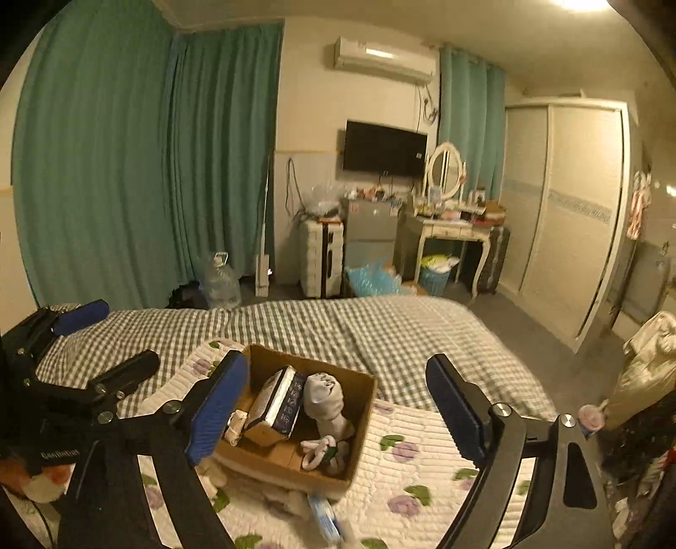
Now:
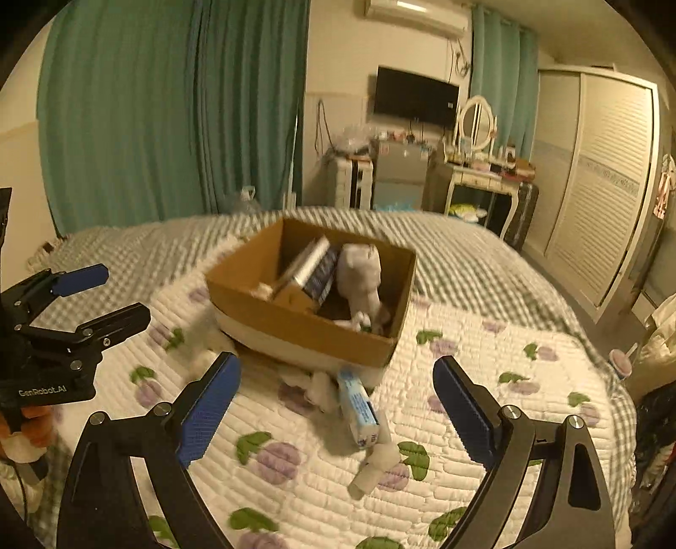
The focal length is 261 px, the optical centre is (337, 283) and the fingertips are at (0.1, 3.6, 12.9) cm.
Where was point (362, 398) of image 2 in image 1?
[328, 518]
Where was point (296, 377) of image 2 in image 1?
[275, 494]
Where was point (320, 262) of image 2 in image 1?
[287, 395]
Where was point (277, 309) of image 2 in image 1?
[251, 457]
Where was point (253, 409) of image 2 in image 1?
[245, 517]
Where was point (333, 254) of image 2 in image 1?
[299, 382]
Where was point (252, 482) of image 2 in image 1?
out of view
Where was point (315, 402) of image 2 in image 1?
[293, 512]
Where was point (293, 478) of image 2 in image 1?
out of view
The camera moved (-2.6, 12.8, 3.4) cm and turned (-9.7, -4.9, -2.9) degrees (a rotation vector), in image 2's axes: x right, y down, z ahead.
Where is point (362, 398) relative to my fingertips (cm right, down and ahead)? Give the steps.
In image 1: (328, 518)
Lens distortion: too large to triangulate
Depth ≈ 21.8 cm
Right of the camera ≈ 2.2 cm
Down from the camera ≈ 10.4 cm
From the fingertips = (right, down, depth) − fingertips = (2.2, 10.4, 21.8) − (0.1, 3.6, 12.9) = (2.1, 6.8, 8.9) cm
Between the fingers? no
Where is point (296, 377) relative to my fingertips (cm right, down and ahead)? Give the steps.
In image 1: (275, 494)
Lens distortion: too large to triangulate
Depth ≈ 27.5 cm
Right of the camera ≈ -4.6 cm
Down from the camera ≈ 10.5 cm
From the fingertips = (right, down, depth) − fingertips = (-4.6, 10.5, 27.5) − (0.1, 3.6, 12.9) = (-4.7, 6.9, 14.6) cm
Between the fingers? no
